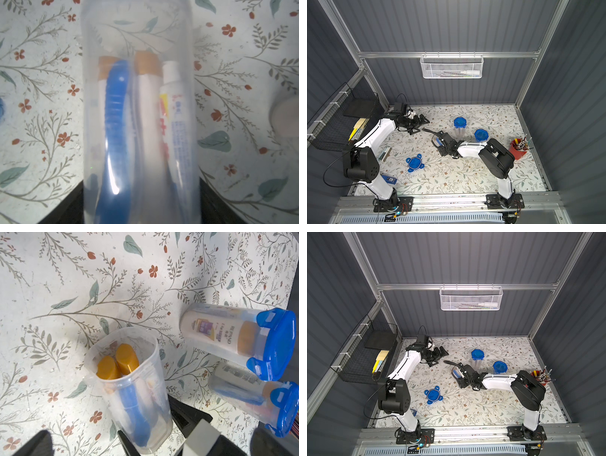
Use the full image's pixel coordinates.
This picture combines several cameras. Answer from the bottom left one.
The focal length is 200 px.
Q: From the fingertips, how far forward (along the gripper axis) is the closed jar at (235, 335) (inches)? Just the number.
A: 6.6
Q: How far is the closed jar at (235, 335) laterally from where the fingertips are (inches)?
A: right: 4.5
